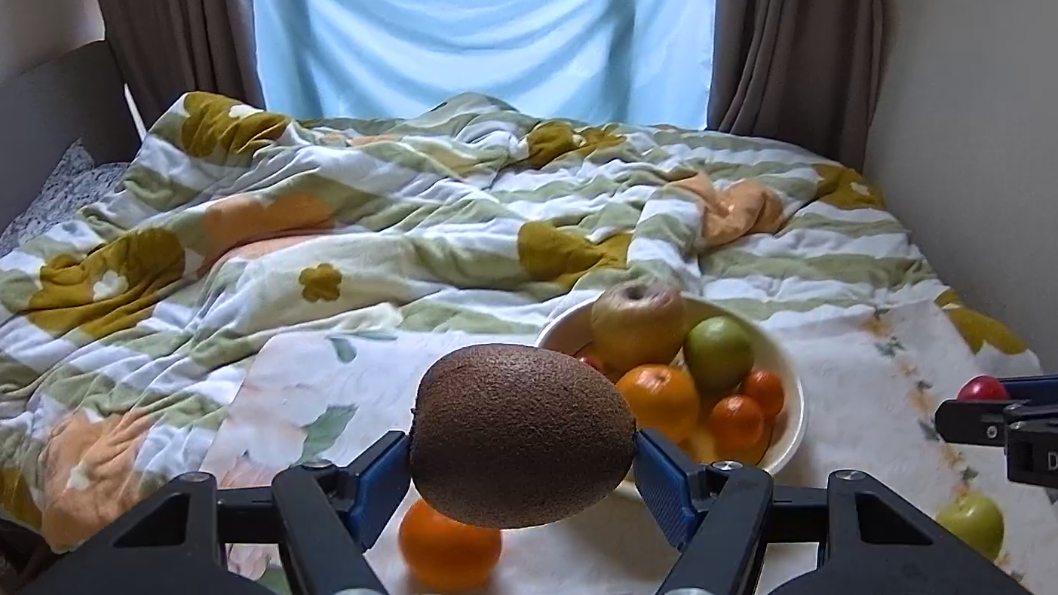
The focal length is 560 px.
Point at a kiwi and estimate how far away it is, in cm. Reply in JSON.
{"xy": [522, 436], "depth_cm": 12.5}
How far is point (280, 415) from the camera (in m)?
0.382
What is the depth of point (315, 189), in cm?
88.8
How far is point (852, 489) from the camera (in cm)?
8.6
